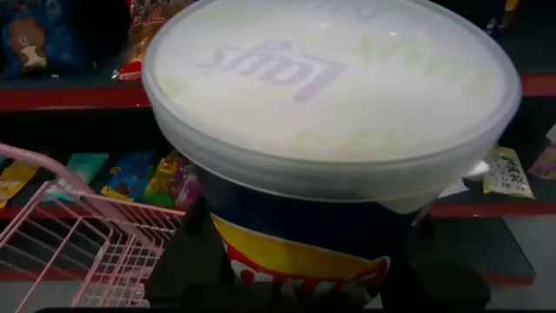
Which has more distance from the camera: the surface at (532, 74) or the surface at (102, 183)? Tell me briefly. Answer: The surface at (102, 183) is the farther one.
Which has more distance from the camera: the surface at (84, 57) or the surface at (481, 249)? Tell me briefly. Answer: The surface at (481, 249) is the farther one.
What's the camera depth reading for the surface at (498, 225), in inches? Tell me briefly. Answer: 47.1 inches, roughly.
